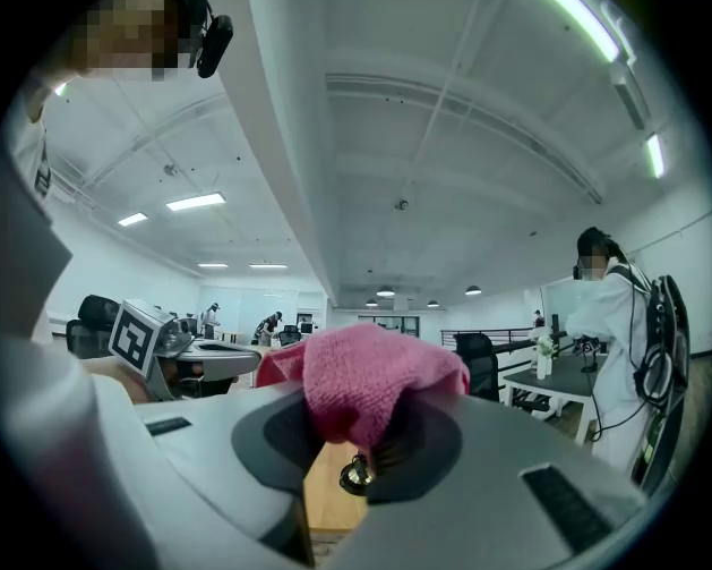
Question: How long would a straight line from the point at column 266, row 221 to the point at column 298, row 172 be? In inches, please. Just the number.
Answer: 125

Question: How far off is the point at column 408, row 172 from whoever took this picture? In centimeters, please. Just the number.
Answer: 235

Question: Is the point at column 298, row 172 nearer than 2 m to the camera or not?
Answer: yes

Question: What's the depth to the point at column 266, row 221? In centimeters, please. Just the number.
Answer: 363

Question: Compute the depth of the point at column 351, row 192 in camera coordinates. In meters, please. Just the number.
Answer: 2.81

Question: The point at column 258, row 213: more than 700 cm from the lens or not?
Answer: no

